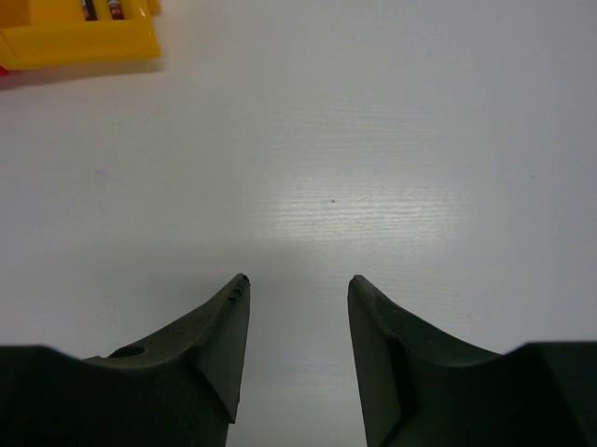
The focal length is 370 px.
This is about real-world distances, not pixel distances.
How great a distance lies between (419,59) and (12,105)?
34.8 centimetres

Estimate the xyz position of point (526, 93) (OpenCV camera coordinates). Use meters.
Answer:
(0.200, -0.119, 0.326)

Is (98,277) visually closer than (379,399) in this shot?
No

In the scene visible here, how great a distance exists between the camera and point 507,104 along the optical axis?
0.324 meters

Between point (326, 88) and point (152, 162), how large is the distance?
0.161 m

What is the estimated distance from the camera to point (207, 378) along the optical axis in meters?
0.080

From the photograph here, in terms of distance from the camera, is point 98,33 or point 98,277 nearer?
point 98,33

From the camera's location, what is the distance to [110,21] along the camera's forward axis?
27.1cm

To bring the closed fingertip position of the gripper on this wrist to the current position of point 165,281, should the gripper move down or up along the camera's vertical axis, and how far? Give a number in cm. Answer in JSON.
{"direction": "down", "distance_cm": 2.2}

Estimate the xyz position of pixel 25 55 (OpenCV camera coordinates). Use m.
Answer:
(-0.206, -0.127, 0.269)

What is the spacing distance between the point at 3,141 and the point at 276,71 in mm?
234

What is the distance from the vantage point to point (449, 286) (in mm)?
313

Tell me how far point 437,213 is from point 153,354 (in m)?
0.287

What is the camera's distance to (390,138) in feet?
1.040

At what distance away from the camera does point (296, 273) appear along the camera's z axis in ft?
1.008

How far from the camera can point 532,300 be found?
1.037 feet

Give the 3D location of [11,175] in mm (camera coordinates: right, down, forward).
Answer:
(-241, -42, 299)

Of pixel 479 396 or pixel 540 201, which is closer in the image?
pixel 479 396

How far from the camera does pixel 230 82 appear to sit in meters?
0.313

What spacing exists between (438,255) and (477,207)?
2.15 inches

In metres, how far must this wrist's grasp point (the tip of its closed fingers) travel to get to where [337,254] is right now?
0.164

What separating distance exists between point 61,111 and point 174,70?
101 mm

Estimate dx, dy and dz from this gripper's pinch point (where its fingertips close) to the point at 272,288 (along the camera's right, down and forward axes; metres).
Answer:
(-0.023, 0.028, 0.157)

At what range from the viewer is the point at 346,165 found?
1.029 ft

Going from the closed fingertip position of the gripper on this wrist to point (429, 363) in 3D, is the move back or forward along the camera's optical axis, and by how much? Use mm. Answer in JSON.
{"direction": "back", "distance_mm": 92}

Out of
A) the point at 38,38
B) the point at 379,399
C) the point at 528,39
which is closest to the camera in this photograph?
the point at 379,399

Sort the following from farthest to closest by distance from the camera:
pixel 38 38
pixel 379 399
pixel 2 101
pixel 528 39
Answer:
pixel 528 39
pixel 2 101
pixel 38 38
pixel 379 399
